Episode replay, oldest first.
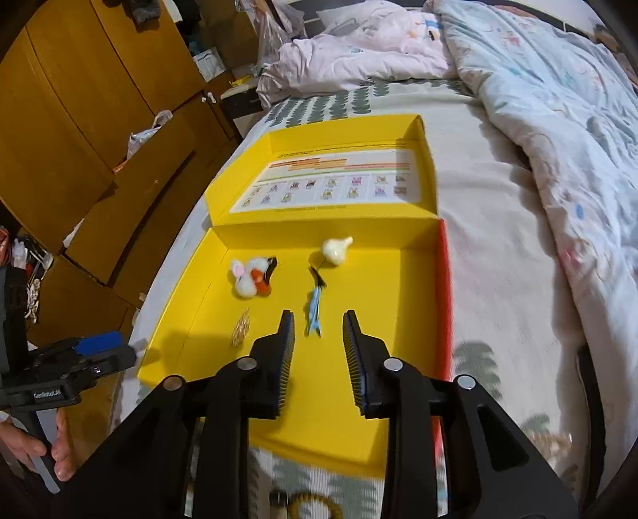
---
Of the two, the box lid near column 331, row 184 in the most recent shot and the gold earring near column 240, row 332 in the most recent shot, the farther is the box lid.
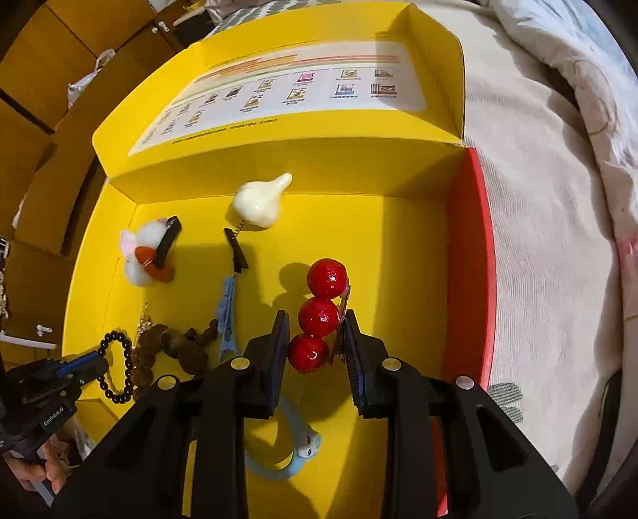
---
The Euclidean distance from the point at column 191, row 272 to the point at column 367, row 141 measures 15.3 cm.
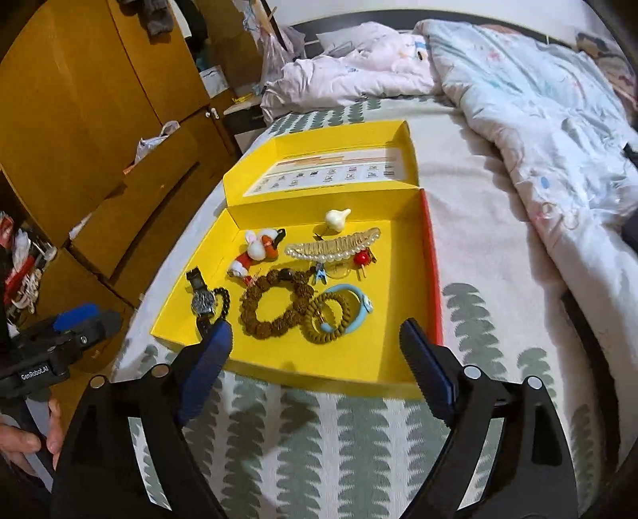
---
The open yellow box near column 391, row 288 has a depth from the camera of 26.8 cm.
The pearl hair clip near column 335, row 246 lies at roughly 28.4 cm from the camera.
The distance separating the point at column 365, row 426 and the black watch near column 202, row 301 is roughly 26.1 cm.
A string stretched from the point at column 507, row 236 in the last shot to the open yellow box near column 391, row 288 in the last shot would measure 19.1 cm.
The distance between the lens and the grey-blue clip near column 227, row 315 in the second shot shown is 14.0 cm.
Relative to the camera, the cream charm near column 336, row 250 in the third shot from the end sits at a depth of 28.4 cm.
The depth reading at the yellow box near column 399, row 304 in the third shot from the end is 24.8 cm.
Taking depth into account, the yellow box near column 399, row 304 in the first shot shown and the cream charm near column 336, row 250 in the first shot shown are 9.4 cm apart.
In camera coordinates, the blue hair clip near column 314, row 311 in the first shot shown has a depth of 26.0 cm.
